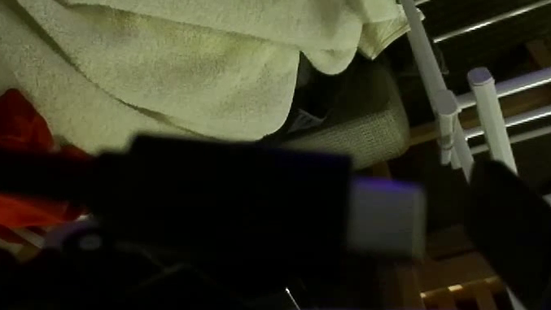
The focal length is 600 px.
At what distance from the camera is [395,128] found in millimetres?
897

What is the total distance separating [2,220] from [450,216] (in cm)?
130.5

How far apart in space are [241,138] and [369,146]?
0.883 feet

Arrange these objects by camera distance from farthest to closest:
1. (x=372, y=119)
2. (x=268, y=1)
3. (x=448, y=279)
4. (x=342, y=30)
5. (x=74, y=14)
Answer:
(x=448, y=279), (x=372, y=119), (x=342, y=30), (x=268, y=1), (x=74, y=14)

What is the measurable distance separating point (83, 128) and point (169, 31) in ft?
0.43

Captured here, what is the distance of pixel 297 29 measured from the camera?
0.67 m

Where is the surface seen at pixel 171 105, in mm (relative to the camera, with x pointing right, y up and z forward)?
(-108, 51, 606)

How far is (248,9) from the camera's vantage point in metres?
0.61

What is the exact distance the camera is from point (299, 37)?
2.237 ft

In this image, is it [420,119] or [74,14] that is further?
[420,119]

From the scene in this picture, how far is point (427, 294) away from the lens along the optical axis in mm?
1206

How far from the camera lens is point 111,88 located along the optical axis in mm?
551

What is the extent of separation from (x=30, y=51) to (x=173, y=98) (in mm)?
150

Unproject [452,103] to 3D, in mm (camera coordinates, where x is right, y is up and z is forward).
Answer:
(119, 36, 426)

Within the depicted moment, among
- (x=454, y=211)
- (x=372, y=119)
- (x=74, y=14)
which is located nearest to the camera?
(x=74, y=14)

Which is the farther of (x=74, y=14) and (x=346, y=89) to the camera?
(x=346, y=89)

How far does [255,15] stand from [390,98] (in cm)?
33.5

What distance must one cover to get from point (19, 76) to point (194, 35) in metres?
0.18

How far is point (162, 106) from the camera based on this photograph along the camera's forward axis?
1.970 feet

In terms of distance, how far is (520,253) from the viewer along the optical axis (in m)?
0.14

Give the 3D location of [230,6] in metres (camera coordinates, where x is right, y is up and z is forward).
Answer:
(-0.046, 0.150, 0.595)

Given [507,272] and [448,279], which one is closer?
[507,272]

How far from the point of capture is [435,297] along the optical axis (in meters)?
1.20
